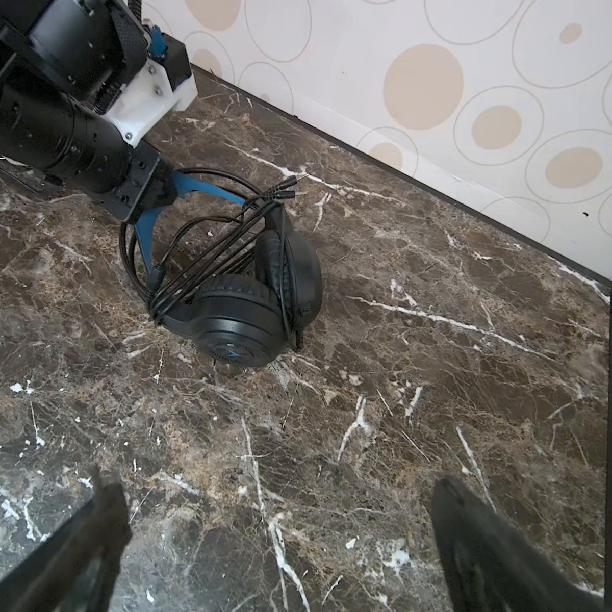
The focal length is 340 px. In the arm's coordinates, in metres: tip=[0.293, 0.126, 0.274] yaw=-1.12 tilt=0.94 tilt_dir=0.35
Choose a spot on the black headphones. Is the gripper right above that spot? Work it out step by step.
Black headphones: pixel (244, 315)
Where the gripper would land: (238, 489)
Error right in the image ≈ -0.008 m
Error up in the image ≈ 0.115 m
Image right, in the arm's axes = (cos(yaw), sin(yaw)) = (cos(-1.12), sin(-1.12)) = (0.436, -0.900)
Image up, in the arm's axes = (-sin(yaw), cos(yaw)) = (0.900, 0.436)
Move = error right · image right + error up · image up = -0.008 · (0.436, -0.900) + 0.115 · (0.900, 0.436) = (0.100, 0.057) m
New position = tip + move = (0.293, 0.126) + (0.100, 0.057) = (0.393, 0.183) m
Distance to move = √(0.100² + 0.057²) = 0.115 m
Lined up (within 0.02 m)? 0.115 ≥ 0.02, so no
